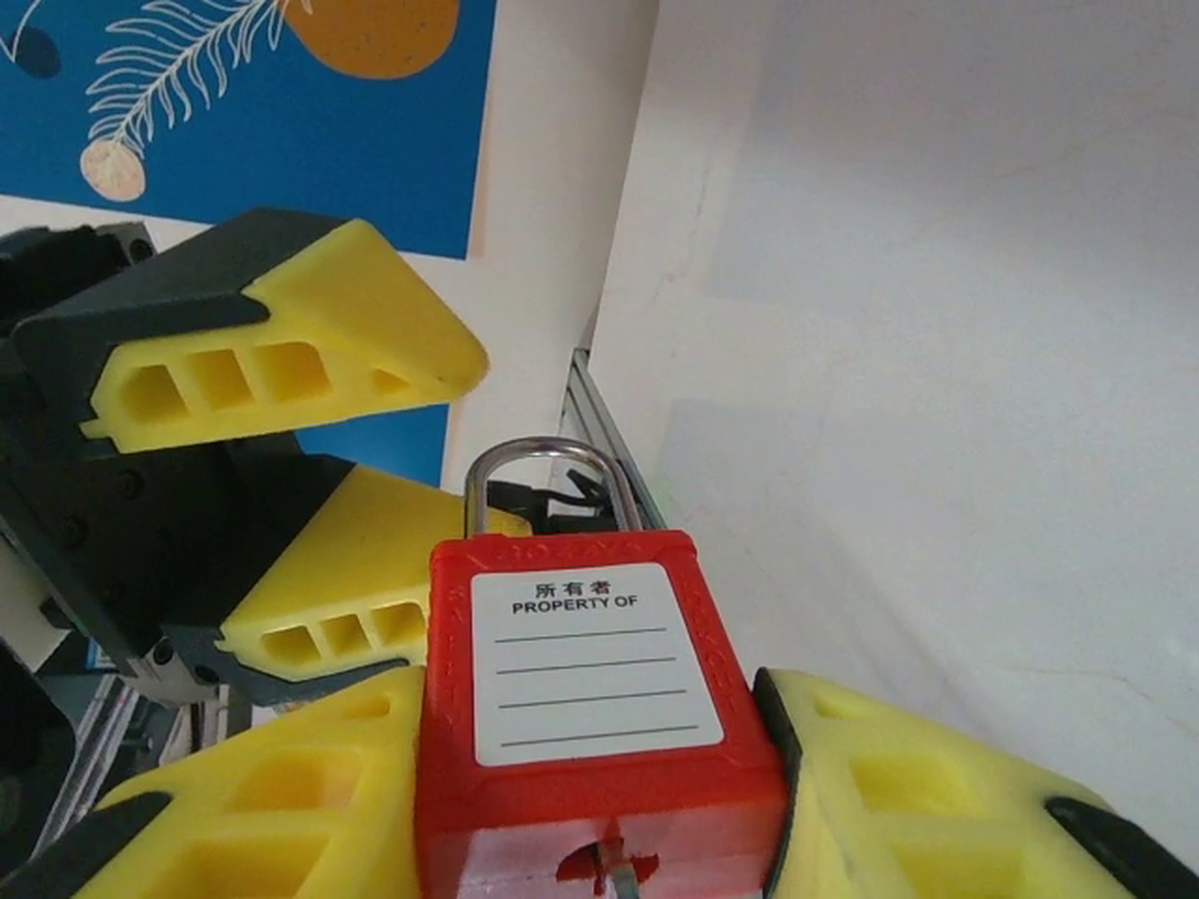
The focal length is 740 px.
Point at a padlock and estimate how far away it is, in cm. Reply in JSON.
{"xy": [596, 753], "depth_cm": 7.6}
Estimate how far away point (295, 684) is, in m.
0.158
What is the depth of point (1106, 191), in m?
0.196
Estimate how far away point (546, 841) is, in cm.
7.2
